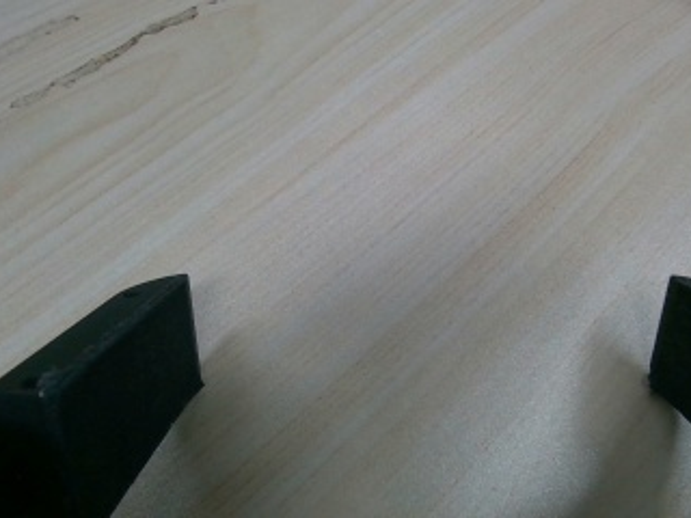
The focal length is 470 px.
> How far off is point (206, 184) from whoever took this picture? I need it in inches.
4.9 in.
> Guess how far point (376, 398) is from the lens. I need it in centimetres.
9.7 cm.
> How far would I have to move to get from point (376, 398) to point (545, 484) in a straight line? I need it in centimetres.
3.6 cm.
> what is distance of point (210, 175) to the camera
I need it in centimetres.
12.5 cm.
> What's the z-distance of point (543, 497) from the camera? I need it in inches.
3.4 in.
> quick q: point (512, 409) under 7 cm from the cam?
No.
